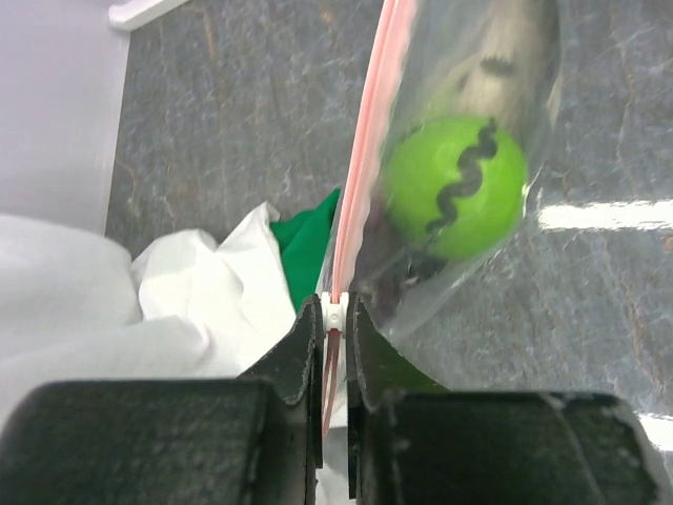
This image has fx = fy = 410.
Camera distance of the surface at column 288, row 47, in inches? 19.6 inches
Camera distance of the surface at column 657, row 187, in inches? 13.2 inches
Camera distance of the surface at column 323, row 127, in inches? 18.4 inches
Camera distance of the surface at column 171, row 188, in inches? 21.6 inches
Camera distance of the surface at column 453, row 357, in inches? 15.1 inches
Camera distance of the surface at column 616, row 485, in inches? 1.2 inches
What's the 3D distance the surface at column 657, row 187 to the surface at column 323, row 127, in inches? 12.7 inches
